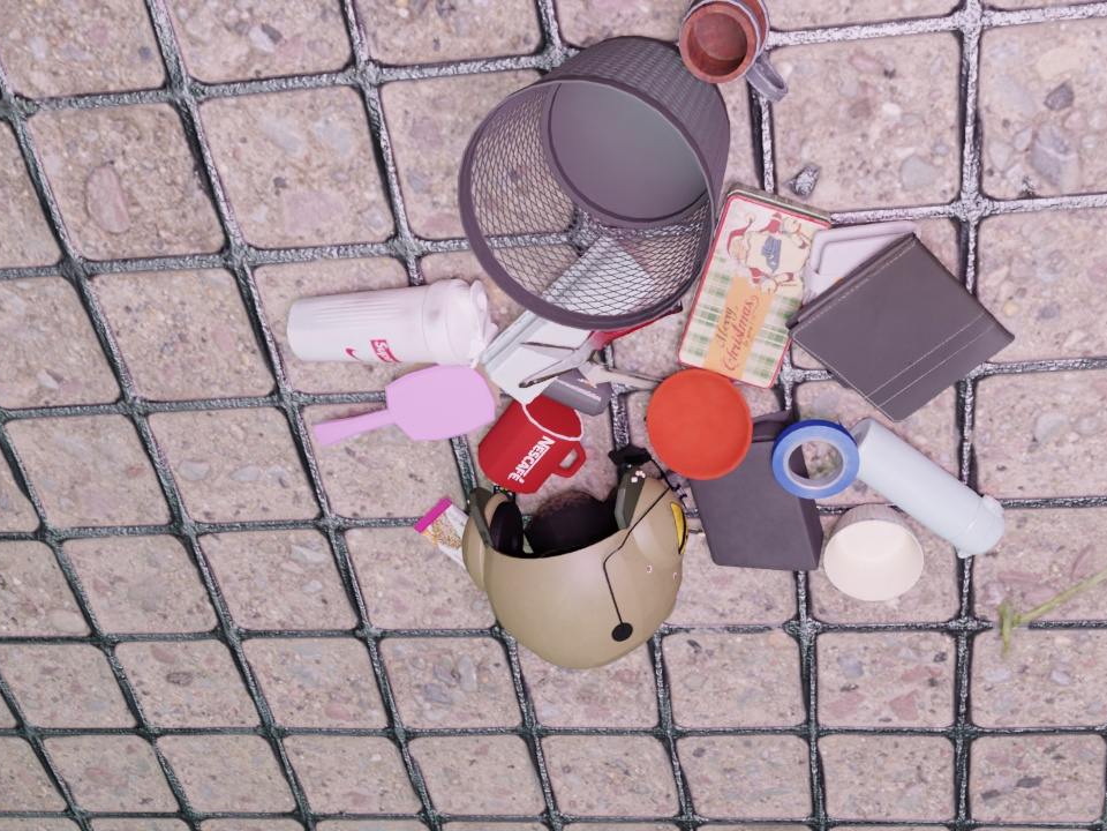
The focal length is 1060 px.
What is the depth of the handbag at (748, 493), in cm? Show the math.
Opposite edges: (758, 415), (793, 571)
True size ≈ 18.8 cm
Size in pixels = √((793 − 758)² + (571 − 415)²) = 160 px
Depth = focal length × true size ÷ size in pixels = 1060 × 18.8 ÷ 160 = 124.5 cm
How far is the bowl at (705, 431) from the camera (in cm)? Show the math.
Opposite edges: (696, 368), (696, 480)
True size ≈ 12.3 cm
Size in pixels = 480 − 368 = 112 px
Depth = focal length × true size ÷ size in pixels = 1060 × 12.3 ÷ 112 = 116.4 cm
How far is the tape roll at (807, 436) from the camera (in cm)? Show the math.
Opposite edges: (771, 459), (859, 459)
True size ≈ 9.6 cm
Size in pixels = 859 − 771 = 88 px
Depth = focal length × true size ÷ size in pixels = 1060 × 9.6 ÷ 88 = 115.6 cm
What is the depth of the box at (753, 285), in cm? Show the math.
Opposite edges: (785, 199), (726, 376)
True size ≈ 19.8 cm
Size in pixels = √((785 − 726)² + (376 − 199)²) = 187 px
Depth = focal length × true size ÷ size in pixels = 1060 × 19.8 ÷ 187 = 112.2 cm
